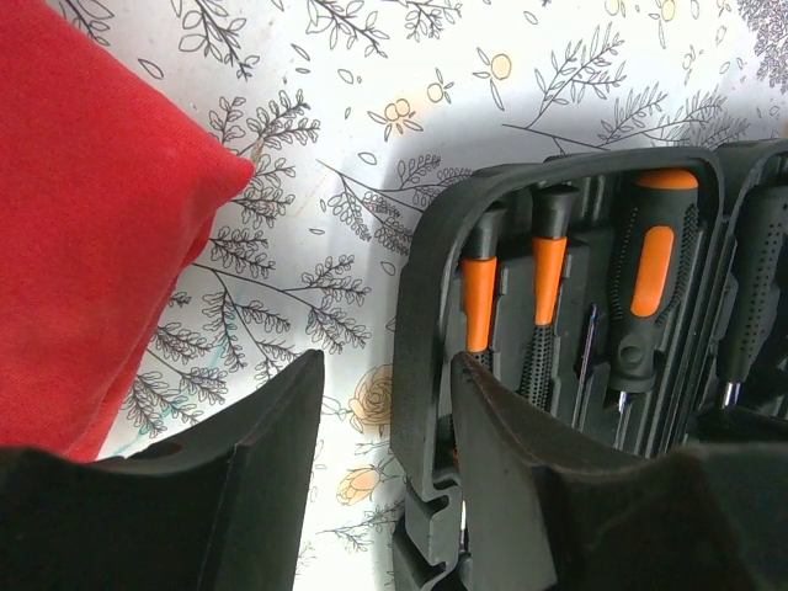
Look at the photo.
Forward distance along the approach axis, fingertips to the larger screwdriver near <658, 233>?
a. 9.1 centimetres
b. 26.4 centimetres
c. 15.5 centimetres
d. 5.3 centimetres
d
How far apart sideways are the gripper tips and the larger screwdriver near <658, 233>, and in what direction?
a. 10.2 centimetres to the right
b. 10.2 centimetres to the left
a
Check whether the black tool case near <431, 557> lies right of the TCP.
a. No
b. Yes
b
Robot, is the red cloth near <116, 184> under 20 centimetres from your finger tips?
a. No
b. Yes
b
